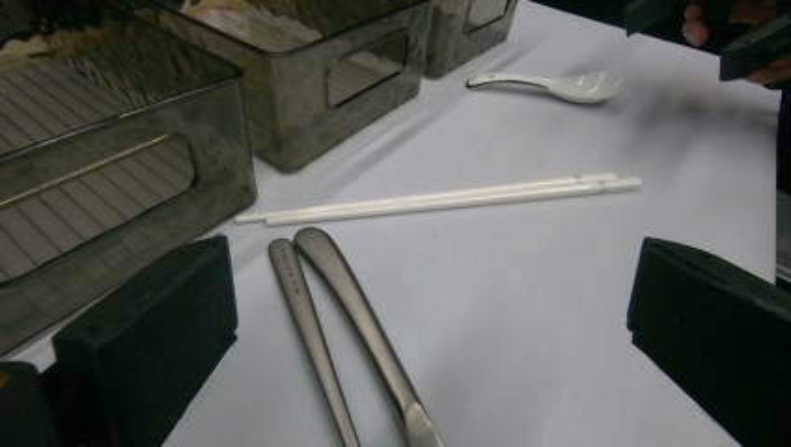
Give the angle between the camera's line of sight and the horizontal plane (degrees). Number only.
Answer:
47
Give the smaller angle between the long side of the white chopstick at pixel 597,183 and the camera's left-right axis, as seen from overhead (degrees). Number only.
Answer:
13
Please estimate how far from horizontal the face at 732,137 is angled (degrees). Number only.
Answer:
0
